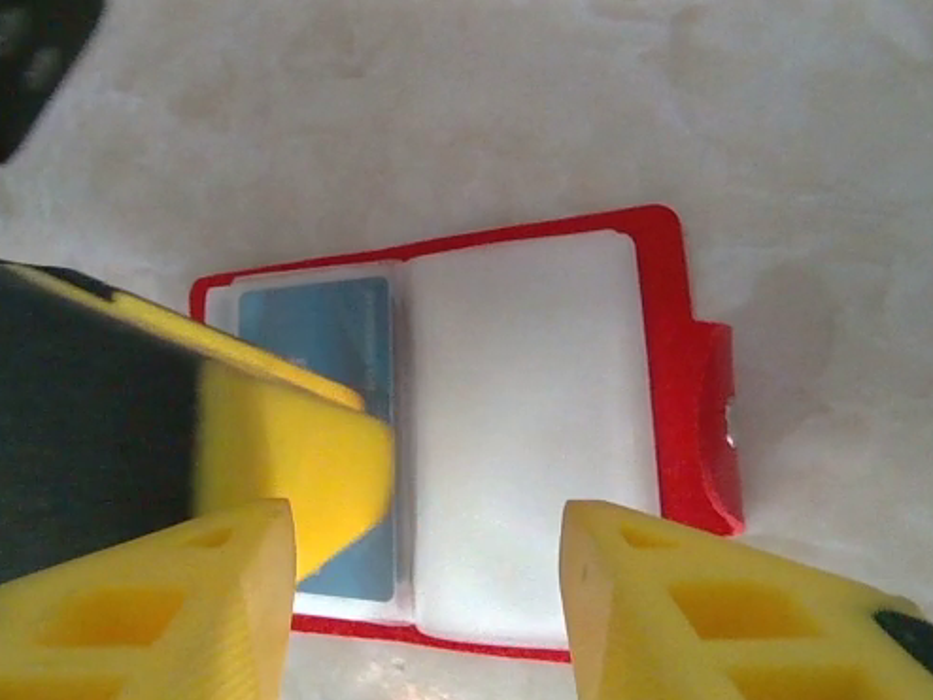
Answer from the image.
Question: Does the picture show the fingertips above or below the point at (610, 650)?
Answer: above

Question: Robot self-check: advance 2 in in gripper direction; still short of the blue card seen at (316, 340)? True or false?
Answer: true

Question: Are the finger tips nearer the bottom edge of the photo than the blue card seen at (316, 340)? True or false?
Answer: true

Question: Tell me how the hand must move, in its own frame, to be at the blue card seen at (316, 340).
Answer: left: 0.031 m; down: 0.041 m; forward: 0.112 m

